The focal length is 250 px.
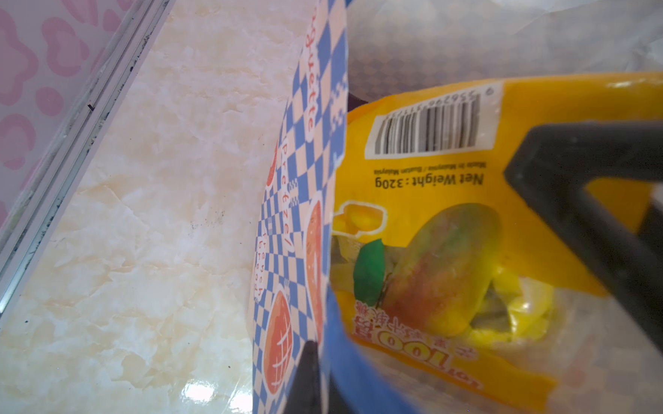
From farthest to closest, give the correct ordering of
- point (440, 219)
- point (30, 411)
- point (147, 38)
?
point (147, 38)
point (30, 411)
point (440, 219)

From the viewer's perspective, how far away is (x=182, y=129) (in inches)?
13.10

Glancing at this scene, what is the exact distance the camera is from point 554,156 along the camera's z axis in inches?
2.54

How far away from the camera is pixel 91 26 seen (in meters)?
0.34

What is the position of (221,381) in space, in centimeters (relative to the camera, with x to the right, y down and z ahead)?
(-12.6, 18.7, 27.8)

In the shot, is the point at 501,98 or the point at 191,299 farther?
the point at 191,299

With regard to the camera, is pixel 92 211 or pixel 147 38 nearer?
pixel 92 211

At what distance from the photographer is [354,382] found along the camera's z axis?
0.236 ft

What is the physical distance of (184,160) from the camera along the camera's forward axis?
324 mm

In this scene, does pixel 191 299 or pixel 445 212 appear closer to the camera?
pixel 445 212

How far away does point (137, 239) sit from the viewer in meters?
0.29

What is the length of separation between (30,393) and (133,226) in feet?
0.59

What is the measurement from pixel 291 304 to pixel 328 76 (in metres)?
0.08

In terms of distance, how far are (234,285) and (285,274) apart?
0.22 metres

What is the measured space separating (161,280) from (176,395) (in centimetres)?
11.9

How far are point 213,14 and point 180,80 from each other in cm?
11.9

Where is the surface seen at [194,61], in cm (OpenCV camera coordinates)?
(-19.9, -19.6, 35.8)

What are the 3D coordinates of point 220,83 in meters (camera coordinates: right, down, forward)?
(-0.162, -0.167, 0.359)

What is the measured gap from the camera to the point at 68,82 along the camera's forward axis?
1.093 feet

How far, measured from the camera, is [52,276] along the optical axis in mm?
264

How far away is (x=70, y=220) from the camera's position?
281mm

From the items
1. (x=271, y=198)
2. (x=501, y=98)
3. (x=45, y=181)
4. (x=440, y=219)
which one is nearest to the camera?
(x=501, y=98)

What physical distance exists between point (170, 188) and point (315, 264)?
0.31 meters
